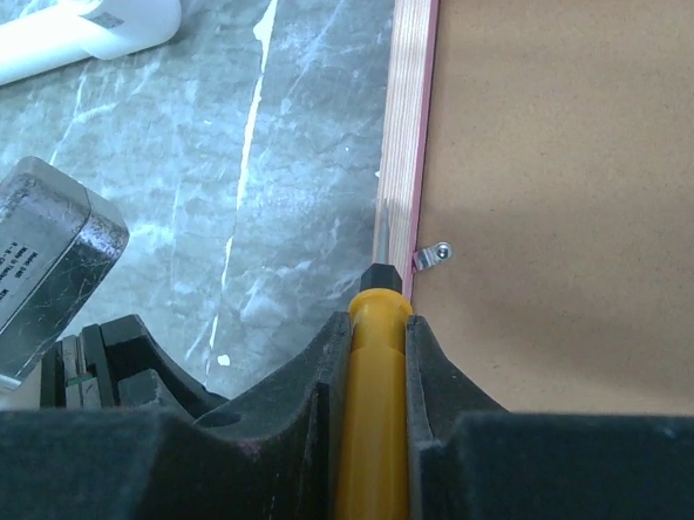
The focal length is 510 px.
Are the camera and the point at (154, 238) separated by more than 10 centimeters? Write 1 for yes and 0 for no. 1
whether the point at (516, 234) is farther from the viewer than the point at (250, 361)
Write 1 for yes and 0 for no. 0
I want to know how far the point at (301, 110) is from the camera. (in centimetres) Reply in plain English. The point at (301, 110) has a depth from the camera of 23.9 centimeters.
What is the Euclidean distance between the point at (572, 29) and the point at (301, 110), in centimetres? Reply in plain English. The real-world distance between the point at (572, 29) and the point at (301, 110) is approximately 12.1 centimeters.
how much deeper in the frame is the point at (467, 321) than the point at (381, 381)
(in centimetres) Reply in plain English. From the camera, the point at (467, 321) is more distant than the point at (381, 381) by 9.1 centimeters.
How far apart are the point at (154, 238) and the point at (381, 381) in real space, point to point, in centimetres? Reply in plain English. distance from the point at (154, 238) to the point at (381, 381) is roughly 19.8 centimeters
